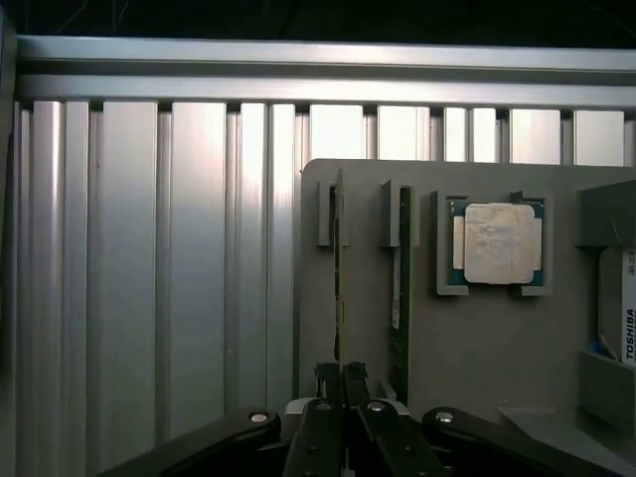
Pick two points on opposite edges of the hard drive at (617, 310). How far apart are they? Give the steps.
Actual size ≈ 5.9 cm
Endpoints: (617, 247), (617, 359)
Size in the image = 359 - 247 = 112 px
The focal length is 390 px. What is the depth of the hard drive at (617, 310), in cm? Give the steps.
Distance from the camera = focal length × actual size / size in the image = 390 × 5.9 / 112 = 20.5 cm
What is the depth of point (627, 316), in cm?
19.7
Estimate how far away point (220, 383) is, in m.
0.22
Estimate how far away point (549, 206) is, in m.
0.21
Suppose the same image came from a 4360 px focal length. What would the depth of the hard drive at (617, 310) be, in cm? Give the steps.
Distance from the camera = focal length × actual size / size in the image = 4360 × 5.9 / 112 = 229.7 cm
